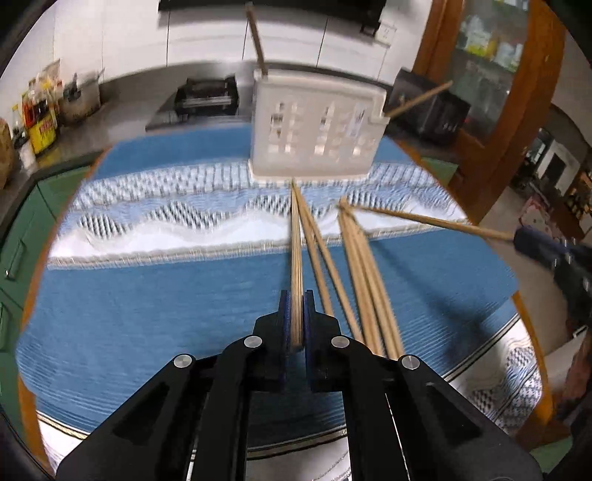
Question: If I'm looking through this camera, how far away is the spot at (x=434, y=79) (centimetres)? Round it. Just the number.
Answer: 77

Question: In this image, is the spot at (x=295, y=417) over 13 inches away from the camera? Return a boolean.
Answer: False

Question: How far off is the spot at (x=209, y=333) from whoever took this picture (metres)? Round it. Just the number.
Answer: 0.17

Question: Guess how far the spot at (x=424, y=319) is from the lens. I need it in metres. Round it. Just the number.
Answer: 0.20

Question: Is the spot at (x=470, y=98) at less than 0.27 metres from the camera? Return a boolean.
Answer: False

